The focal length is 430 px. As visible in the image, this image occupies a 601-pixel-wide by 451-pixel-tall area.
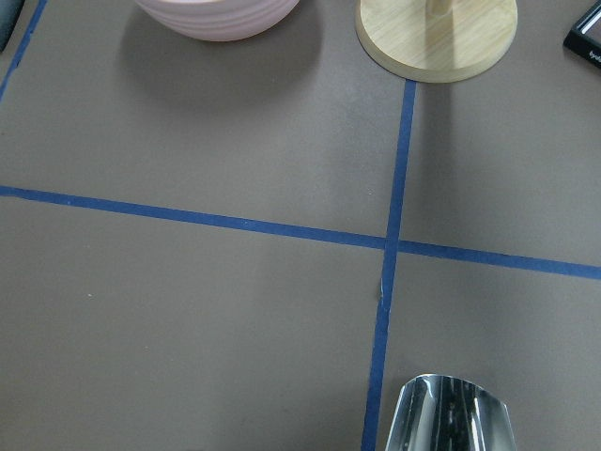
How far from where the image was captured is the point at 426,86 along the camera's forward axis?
1.305 ft

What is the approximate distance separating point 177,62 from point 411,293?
312mm

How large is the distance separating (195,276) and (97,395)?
4.62 inches

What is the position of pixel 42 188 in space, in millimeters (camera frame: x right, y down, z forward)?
(-239, -33, 400)

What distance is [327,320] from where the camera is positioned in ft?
1.123

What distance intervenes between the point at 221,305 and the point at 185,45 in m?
0.264

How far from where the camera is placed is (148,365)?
343mm

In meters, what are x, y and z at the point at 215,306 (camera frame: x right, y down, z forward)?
(-0.070, 0.067, 0.353)

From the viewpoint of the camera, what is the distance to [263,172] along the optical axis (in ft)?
1.264

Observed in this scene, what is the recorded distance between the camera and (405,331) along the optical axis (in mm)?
335

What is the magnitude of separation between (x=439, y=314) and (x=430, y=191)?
102 mm

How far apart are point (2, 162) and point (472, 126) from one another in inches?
17.21

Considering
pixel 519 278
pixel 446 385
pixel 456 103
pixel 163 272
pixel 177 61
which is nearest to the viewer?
pixel 446 385

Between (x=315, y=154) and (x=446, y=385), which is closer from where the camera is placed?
(x=446, y=385)

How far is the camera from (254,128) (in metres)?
0.400

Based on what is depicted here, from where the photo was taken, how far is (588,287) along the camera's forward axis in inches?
13.12

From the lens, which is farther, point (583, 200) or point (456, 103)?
point (456, 103)

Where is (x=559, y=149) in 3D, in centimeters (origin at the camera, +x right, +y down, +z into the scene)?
(21.9, -6.3, 36.8)

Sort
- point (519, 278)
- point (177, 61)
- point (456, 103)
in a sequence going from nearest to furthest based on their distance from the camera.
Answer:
point (519, 278), point (456, 103), point (177, 61)

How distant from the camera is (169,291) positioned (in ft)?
1.181

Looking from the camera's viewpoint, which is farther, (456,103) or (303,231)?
(456,103)

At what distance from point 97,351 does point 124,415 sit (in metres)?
0.055

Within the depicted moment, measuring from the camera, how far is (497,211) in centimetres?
35.7
